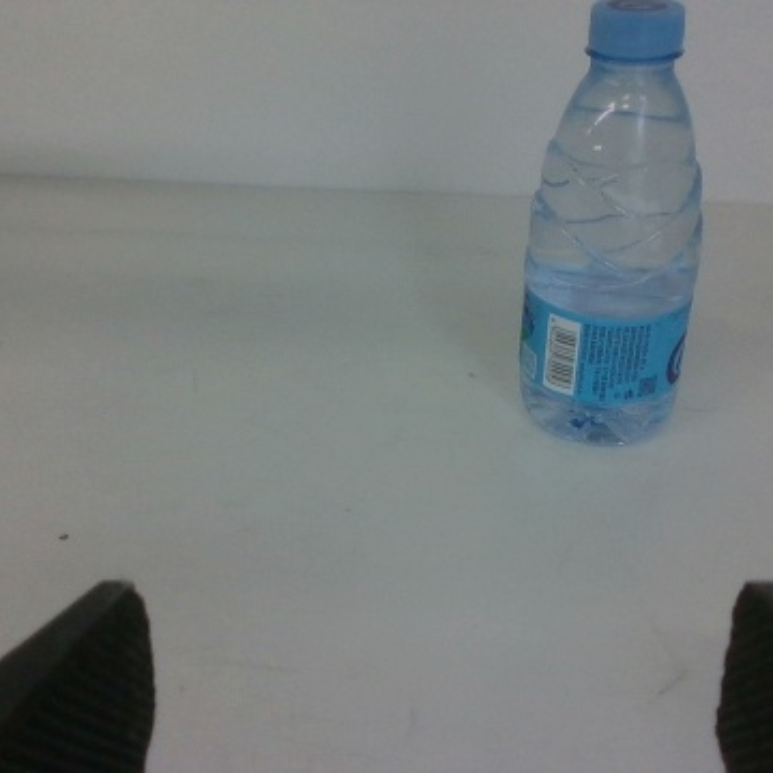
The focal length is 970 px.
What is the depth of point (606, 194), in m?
0.329
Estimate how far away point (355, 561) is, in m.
0.339
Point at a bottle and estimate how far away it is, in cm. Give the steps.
Position in the image: (613, 256)
Endpoints: (531, 210), (700, 230)
Size in pixels = sqrt((700 - 531)^2 + (230 - 210)^2) = 170 px
Actual size ≈ 5.9 cm
Depth = focal length * actual size / size in pixels = 970 * 5.9 / 170 = 33.7 cm
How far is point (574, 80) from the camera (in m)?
0.587
